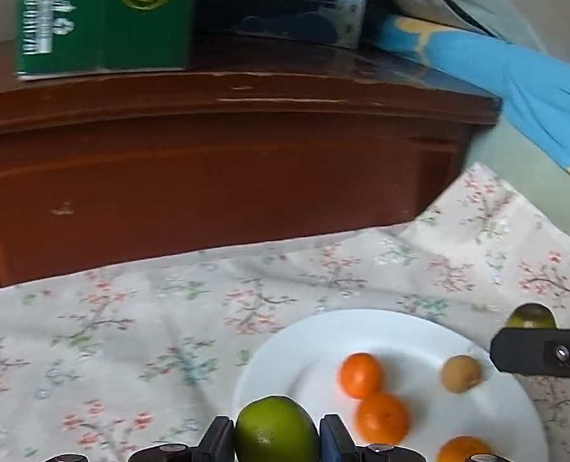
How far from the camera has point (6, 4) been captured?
0.563m

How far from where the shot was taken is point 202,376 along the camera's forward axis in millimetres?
302

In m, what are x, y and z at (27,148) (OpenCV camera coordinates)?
(-0.177, -0.064, 0.295)

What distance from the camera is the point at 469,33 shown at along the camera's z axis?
1.630 ft

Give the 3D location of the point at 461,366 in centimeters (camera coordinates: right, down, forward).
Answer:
(12.2, 9.0, 30.3)

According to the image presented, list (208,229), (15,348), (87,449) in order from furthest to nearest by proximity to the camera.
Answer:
(208,229) > (15,348) > (87,449)

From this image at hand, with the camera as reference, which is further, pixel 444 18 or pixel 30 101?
pixel 444 18

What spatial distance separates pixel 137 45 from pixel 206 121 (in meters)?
0.081

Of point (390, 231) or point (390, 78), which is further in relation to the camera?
point (390, 231)

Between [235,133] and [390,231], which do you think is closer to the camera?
[235,133]

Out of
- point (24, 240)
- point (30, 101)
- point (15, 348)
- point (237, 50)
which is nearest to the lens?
point (30, 101)

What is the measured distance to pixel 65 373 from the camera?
0.934ft

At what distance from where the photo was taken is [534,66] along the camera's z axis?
40.5 cm

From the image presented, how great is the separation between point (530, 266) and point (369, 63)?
25.6 centimetres

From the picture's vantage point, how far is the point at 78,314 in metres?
0.334

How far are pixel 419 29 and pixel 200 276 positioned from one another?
16.35 inches

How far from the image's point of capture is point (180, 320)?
0.343m

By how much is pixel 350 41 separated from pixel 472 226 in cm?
27.8

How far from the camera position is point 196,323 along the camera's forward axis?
1.125 feet

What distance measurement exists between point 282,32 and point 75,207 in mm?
358

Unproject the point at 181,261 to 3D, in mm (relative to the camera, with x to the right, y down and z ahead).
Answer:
(-85, 24, 388)

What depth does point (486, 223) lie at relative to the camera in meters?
0.449

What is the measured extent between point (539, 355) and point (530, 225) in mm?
290
